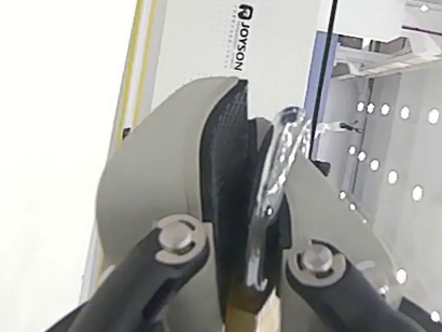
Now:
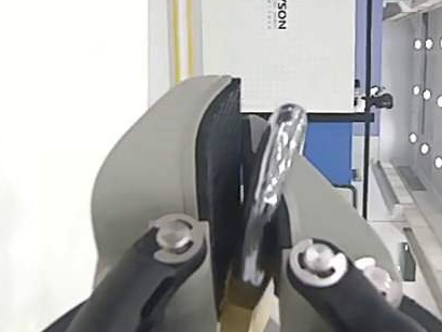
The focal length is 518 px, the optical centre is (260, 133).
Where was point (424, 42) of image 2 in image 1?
[366, 106]
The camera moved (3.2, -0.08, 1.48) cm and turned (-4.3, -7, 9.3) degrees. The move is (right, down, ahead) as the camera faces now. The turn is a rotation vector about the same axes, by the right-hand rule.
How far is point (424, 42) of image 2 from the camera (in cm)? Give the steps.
In image 1: (366, 106)
Lens distortion: small
Corrected for the turn = (366, 106) rotated by (4.3, 7, -9.3) degrees = (426, 43)
Parallax in x = 426 - 424 = 2 px, too small to triangulate
Depth by eye: about 1112.7 cm
